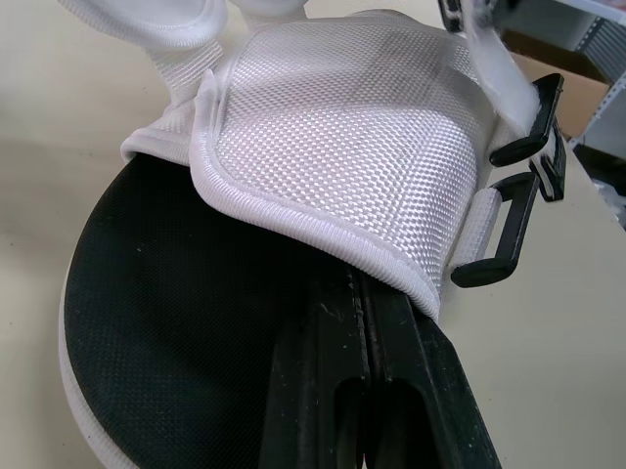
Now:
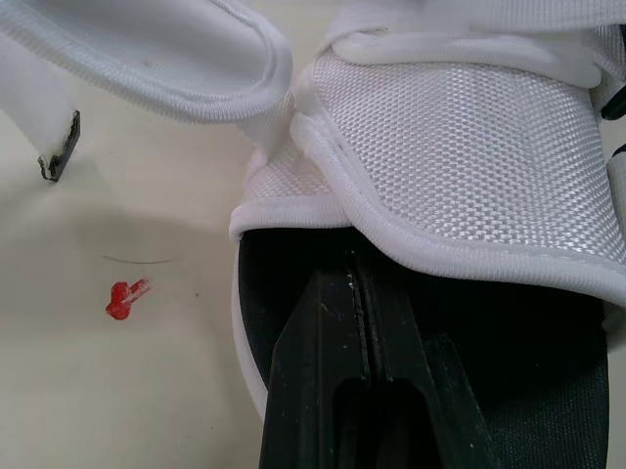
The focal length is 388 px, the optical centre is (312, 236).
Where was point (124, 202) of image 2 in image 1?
out of view
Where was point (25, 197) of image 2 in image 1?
out of view
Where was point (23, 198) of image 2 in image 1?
out of view
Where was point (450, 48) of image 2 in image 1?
moved
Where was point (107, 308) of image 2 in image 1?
out of view
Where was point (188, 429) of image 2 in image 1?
out of view
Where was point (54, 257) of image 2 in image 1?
out of view
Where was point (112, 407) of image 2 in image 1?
out of view
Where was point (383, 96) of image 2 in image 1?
moved
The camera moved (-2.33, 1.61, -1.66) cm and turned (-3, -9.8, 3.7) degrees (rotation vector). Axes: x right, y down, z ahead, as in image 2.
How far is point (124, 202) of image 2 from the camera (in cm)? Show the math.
Match in image 1: out of view, so can't triangulate
Estimated depth: about 13.2 cm
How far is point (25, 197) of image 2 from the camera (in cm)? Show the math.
Match in image 1: out of view, so can't triangulate
Estimated depth: about 12.9 cm
